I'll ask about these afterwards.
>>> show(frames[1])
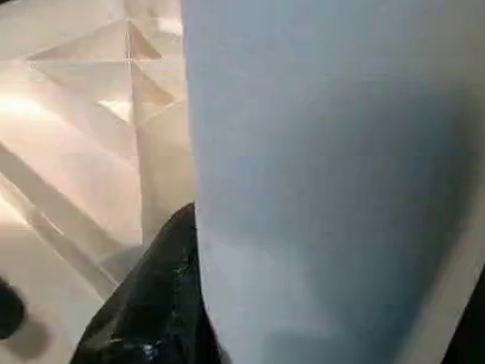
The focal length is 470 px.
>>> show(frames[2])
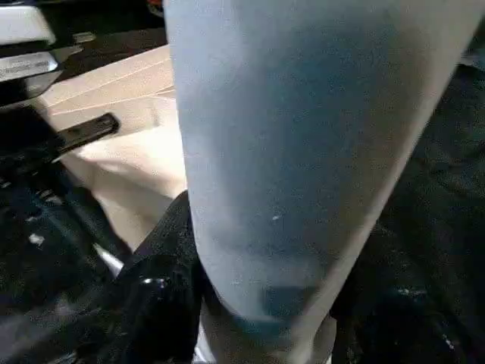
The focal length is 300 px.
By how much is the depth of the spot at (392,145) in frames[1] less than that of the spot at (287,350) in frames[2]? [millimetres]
32 millimeters
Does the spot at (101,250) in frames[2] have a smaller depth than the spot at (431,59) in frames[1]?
No
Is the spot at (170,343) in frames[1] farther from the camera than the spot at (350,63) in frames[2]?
Yes
